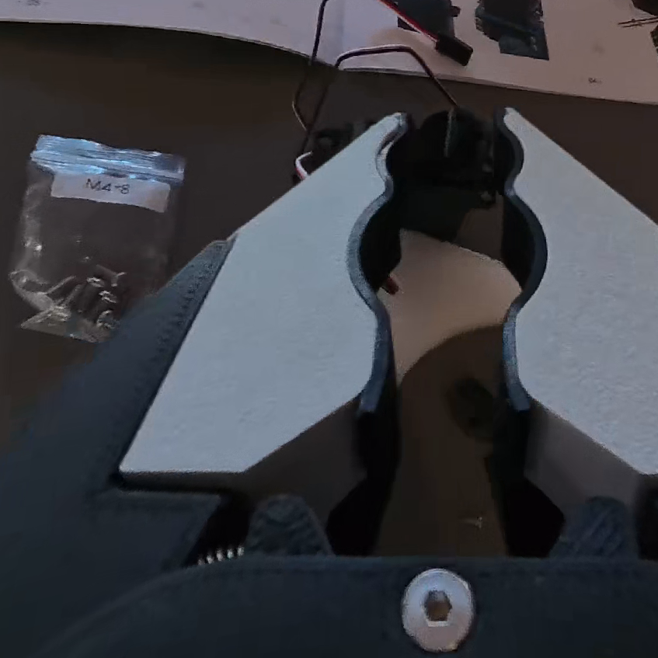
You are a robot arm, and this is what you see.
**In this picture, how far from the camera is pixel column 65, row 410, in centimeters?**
It's about 8.2 cm away.

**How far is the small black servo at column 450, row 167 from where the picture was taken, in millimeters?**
That's 157 mm.

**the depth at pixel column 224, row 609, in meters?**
0.060 m from the camera.

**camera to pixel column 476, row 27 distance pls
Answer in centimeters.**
Depth: 23.2 cm.

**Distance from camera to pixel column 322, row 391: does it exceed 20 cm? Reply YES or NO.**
NO

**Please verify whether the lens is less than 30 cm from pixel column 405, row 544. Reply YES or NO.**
YES

